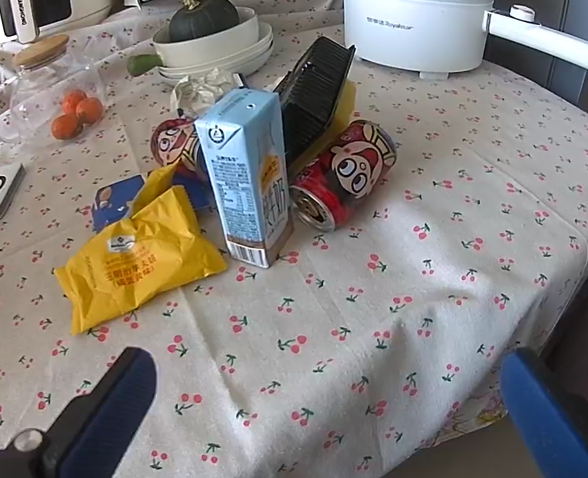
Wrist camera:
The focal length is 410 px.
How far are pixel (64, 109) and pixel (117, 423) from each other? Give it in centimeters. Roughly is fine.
Roughly 54 cm
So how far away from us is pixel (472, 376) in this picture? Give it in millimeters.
Roughly 254 mm
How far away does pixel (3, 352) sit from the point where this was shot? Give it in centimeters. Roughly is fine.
Roughly 26 cm
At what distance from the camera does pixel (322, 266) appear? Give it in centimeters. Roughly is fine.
Roughly 30 cm
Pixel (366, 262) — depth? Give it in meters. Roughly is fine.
Roughly 0.30 m
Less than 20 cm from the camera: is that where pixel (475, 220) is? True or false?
False
